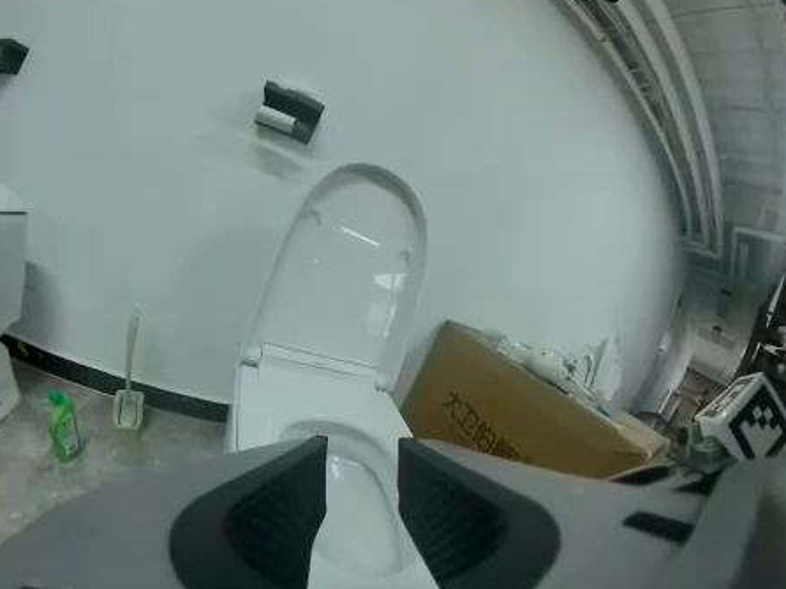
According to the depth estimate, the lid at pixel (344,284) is sixty-four centimetres from the camera.
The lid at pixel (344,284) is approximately thirty-six centimetres in width.
